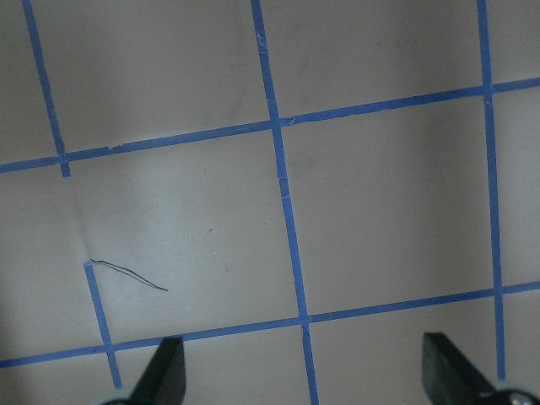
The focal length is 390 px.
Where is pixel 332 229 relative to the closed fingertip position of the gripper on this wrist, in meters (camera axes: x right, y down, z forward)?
(0.060, -0.025, 0.305)

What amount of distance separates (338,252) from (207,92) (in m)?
0.240

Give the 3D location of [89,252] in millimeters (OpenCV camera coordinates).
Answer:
(-217, 60, 468)

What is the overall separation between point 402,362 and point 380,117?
30.6 centimetres

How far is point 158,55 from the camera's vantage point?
0.428 m

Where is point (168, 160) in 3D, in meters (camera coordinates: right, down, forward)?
(-0.118, -0.048, 0.449)

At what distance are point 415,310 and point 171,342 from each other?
16.29 inches

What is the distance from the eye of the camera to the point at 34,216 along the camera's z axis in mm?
460

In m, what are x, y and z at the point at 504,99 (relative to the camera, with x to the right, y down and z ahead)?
(0.260, -0.115, 0.438)

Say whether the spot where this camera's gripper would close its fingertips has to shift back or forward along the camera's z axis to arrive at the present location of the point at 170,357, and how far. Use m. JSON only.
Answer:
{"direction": "back", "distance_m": 0.031}

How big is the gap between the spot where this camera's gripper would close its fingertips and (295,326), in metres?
0.341

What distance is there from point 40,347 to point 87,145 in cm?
26.4

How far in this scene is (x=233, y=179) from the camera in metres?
0.453

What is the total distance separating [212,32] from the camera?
424 mm

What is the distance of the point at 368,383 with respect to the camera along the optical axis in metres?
0.502

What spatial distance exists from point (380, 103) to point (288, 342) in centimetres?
30.8

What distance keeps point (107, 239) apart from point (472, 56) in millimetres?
464

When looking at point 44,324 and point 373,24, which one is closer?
point 373,24

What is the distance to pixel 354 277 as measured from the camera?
0.476 metres

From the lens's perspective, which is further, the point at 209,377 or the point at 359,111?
the point at 209,377

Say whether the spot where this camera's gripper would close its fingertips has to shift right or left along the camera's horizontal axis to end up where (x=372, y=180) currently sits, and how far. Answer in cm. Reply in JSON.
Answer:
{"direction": "right", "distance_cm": 10.5}

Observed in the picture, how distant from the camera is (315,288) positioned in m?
0.478

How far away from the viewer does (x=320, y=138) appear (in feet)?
1.460

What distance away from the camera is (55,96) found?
1.428 ft
